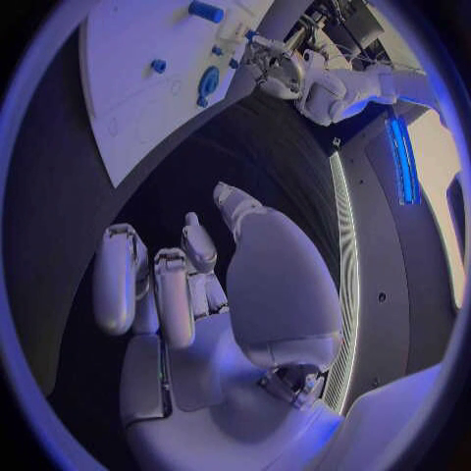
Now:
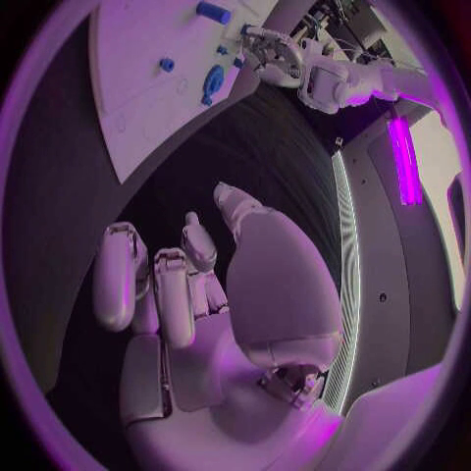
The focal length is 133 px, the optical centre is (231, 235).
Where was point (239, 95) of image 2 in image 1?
[236, 97]
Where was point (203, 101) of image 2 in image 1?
[199, 103]
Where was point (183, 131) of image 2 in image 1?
[179, 133]
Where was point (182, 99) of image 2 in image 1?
[176, 101]
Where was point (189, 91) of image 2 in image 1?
[184, 93]
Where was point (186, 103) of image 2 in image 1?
[181, 105]
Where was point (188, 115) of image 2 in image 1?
[184, 116]
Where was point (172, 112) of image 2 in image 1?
[166, 114]
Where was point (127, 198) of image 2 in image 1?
[122, 202]
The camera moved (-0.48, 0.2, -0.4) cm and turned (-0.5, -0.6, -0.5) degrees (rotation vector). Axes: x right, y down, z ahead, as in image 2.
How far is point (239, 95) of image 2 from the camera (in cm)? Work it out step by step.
Same point in image 1: (236, 97)
Lens distortion: small
Without the rotation = (236, 97) rotated by (0.5, 0.6, 0.5) degrees = (239, 95)
Disparity in x = 239 − 239 = 0 px, too small to triangulate
Depth by eye ≈ 44.8 cm
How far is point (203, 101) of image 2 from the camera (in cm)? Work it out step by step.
Same point in image 1: (199, 103)
Lens distortion: too large to triangulate
Depth by eye ≈ 24.0 cm
